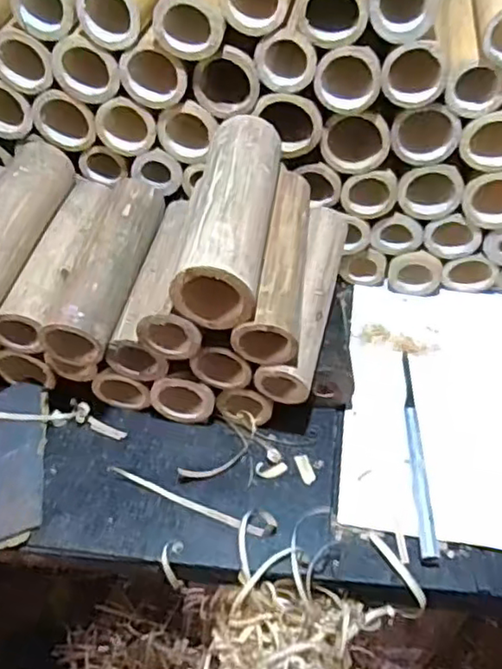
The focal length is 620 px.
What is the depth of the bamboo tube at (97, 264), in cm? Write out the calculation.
Edges: (143, 181), (63, 362)
Actual size: about 16.3 cm
Apparent size = sqrt((143 - 63)^2 + (362 - 181)^2) = 198 px
Distance = focal length * actual size / apparent size = 620 * 16.3 / 198 = 51.0 cm
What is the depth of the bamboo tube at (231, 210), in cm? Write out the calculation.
Edges: (249, 115), (207, 328)
Actual size: about 16.4 cm
Apparent size = sqrt((249 - 207)^2 + (328 - 115)^2) = 217 px
Distance = focal length * actual size / apparent size = 620 * 16.4 / 217 = 46.9 cm
